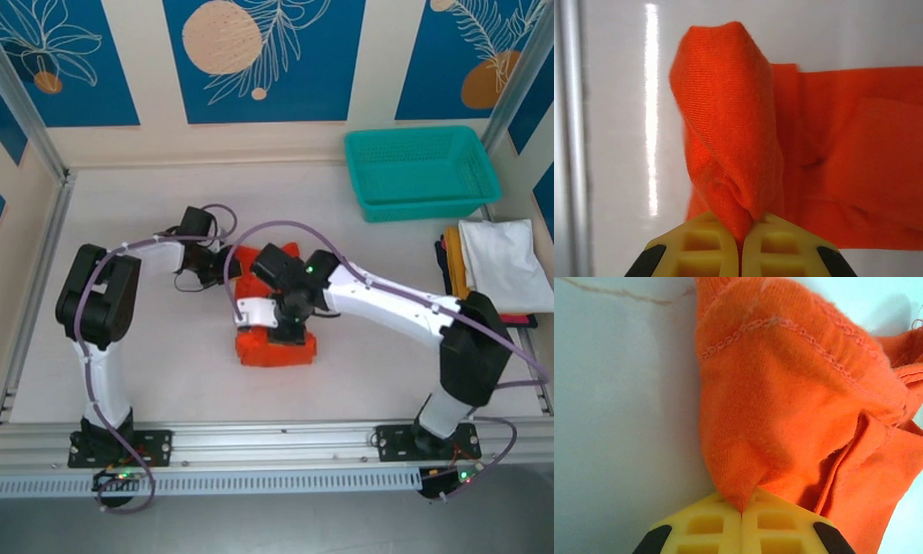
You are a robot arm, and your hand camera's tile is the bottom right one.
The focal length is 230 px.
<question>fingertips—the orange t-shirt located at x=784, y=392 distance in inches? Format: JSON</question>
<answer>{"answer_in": 2.0}</answer>
